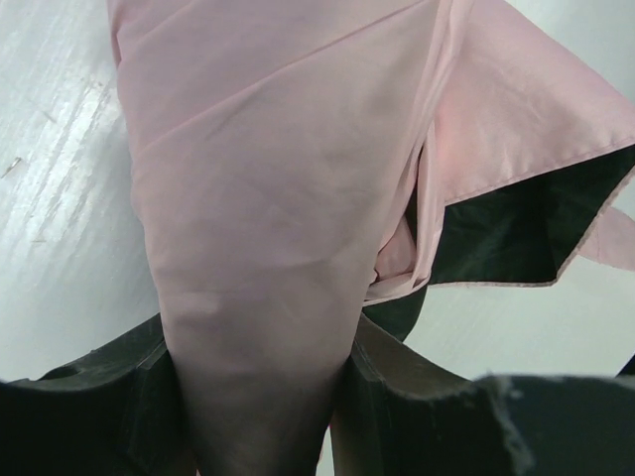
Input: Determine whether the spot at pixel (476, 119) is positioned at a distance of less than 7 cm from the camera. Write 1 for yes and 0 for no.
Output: 0
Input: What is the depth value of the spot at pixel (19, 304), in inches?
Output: 5.3 in
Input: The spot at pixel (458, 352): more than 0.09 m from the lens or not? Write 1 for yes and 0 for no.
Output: 1
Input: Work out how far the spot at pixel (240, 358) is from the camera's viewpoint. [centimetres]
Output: 8.1 cm
